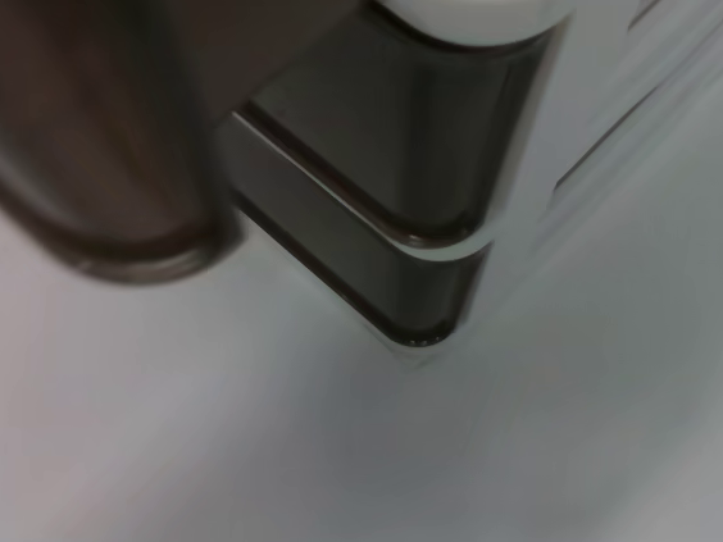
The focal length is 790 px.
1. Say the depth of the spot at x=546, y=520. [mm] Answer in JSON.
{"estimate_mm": 311}
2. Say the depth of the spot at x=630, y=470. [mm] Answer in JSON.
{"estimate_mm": 318}
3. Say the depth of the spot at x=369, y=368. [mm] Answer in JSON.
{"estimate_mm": 320}
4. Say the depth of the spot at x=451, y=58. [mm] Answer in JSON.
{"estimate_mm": 143}
